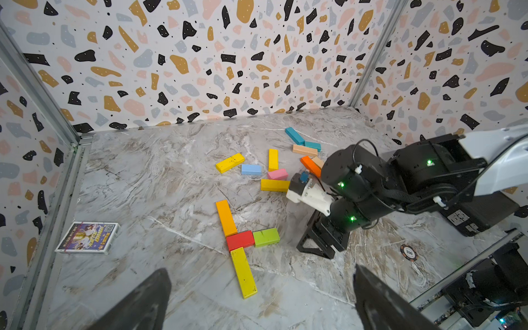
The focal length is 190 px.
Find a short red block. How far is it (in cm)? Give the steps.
Pixel: (242, 239)
Edges: (227, 243), (253, 237)
Span in the image = √((253 - 227)² + (243 - 237)²) = 27 px
Actual span ≈ 6.0 cm
Depth = focal length × actual span / span in the image = 190 × 6.0 / 27 = 42.2 cm
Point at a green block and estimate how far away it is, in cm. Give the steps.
Pixel: (266, 237)
Edges: (254, 239), (278, 234)
Span in the image = √((278 - 254)² + (239 - 234)²) = 25 px
Actual span ≈ 5.8 cm
Depth = focal length × actual span / span in the image = 190 × 5.8 / 25 = 44.1 cm
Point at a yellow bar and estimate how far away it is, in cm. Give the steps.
Pixel: (222, 206)
Edges: (221, 200), (231, 234)
Span in the image = √((231 - 221)² + (234 - 200)²) = 35 px
Actual span ≈ 8.6 cm
Depth = focal length × actual span / span in the image = 190 × 8.6 / 35 = 46.7 cm
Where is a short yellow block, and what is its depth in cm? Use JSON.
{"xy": [268, 184], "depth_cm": 52.9}
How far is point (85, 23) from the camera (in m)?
0.454
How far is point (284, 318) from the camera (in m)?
0.350
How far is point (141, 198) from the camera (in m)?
0.470
